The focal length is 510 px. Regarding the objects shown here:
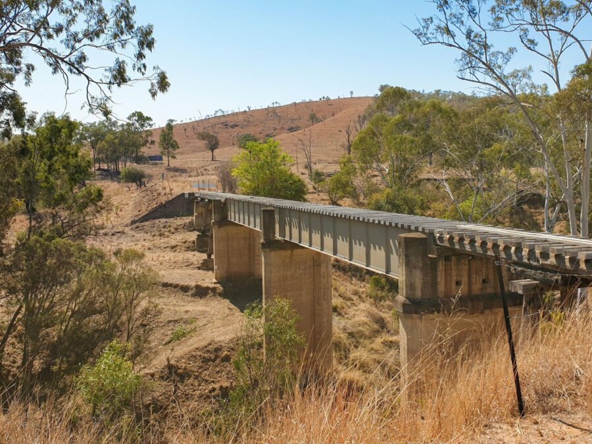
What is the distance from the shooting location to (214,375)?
22403mm

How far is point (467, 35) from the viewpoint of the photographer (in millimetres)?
22609

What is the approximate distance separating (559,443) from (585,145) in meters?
23.3

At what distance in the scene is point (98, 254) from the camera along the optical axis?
23118 mm

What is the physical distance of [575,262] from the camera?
814cm

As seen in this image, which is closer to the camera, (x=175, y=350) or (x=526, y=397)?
(x=526, y=397)

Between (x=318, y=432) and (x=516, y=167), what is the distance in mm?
33783

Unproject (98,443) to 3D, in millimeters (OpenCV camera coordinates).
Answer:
(-2551, 2883, 6810)

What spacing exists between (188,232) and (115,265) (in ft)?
71.9

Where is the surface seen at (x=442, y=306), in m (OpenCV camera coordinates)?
(3.30, 1.90, 11.26)

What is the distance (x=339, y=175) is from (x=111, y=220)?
2287cm

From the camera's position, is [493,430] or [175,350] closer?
[493,430]

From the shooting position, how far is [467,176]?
39.0 metres

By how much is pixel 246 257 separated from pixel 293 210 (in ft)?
48.2

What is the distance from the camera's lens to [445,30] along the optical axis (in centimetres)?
2257

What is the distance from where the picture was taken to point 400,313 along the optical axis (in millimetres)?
12263

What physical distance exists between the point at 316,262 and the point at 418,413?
1958cm

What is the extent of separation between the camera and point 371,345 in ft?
82.5

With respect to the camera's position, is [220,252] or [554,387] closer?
[554,387]

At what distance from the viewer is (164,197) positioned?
54025 millimetres

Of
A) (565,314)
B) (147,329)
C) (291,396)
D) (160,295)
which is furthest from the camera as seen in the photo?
(160,295)

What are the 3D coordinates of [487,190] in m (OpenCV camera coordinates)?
(16.39, -2.70, 42.40)

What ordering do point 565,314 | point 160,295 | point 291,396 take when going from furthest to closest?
point 160,295 > point 565,314 > point 291,396
